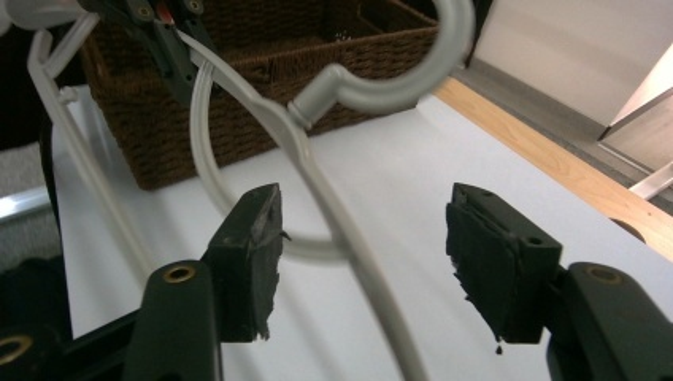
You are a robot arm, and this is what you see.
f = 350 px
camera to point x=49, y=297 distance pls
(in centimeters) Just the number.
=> 34.5
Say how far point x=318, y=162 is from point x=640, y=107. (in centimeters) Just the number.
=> 185.3
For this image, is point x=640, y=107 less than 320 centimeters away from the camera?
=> Yes
